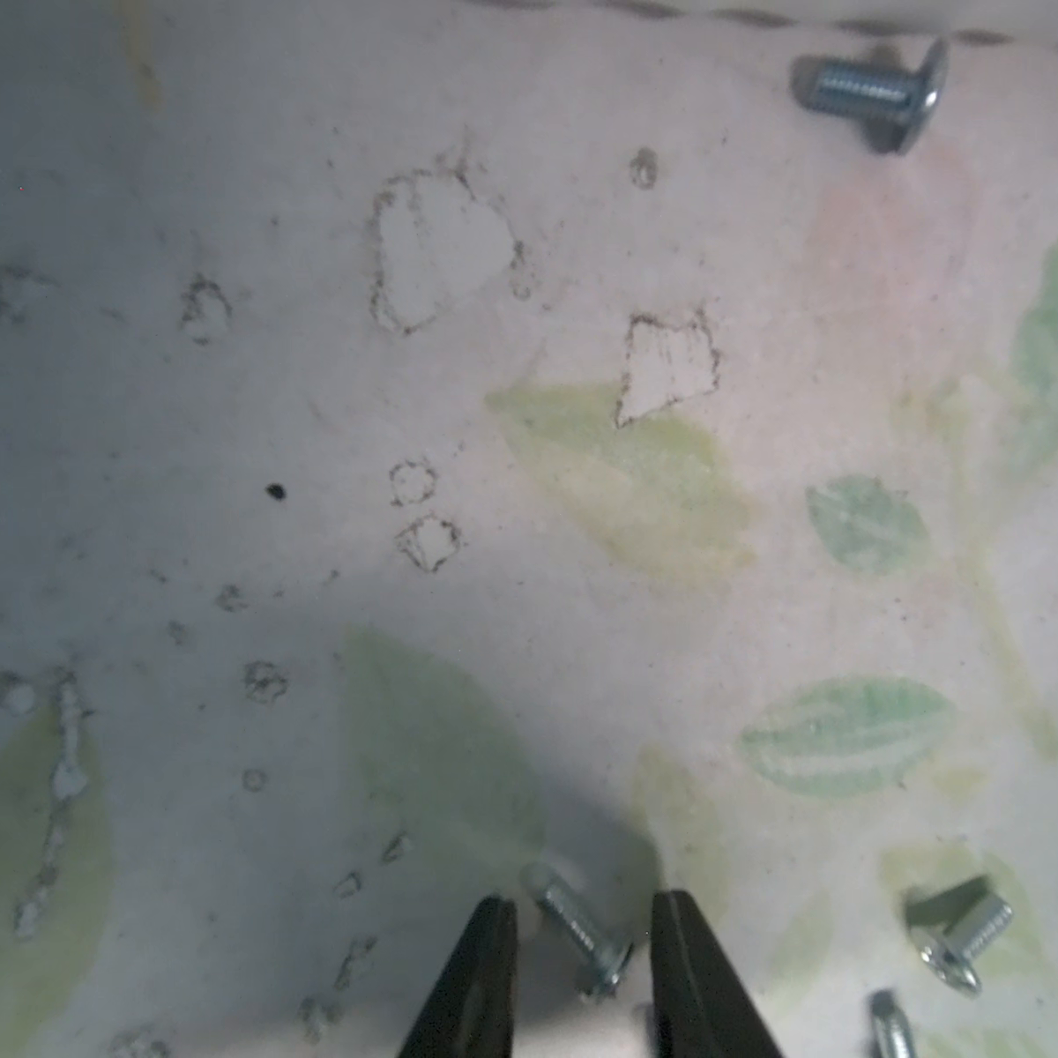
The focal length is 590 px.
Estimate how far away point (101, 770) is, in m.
0.087
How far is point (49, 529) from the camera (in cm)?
8.2
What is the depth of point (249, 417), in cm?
8.2
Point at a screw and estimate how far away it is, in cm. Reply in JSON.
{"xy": [602, 945], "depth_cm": 9.9}
